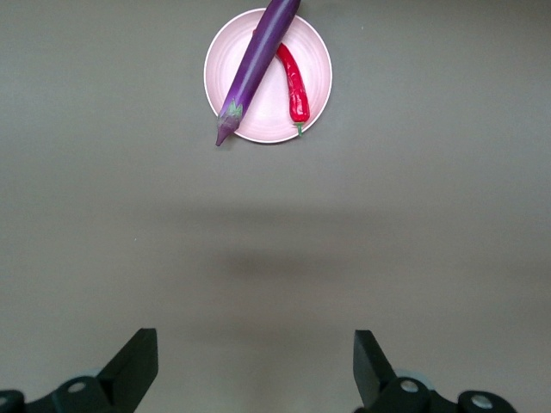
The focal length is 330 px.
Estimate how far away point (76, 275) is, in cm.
59.7
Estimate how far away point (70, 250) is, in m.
0.588
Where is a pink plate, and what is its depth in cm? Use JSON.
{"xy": [267, 124], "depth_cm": 54.2}
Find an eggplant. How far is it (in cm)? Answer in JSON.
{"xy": [276, 19], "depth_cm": 47.8}
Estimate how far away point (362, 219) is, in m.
0.569
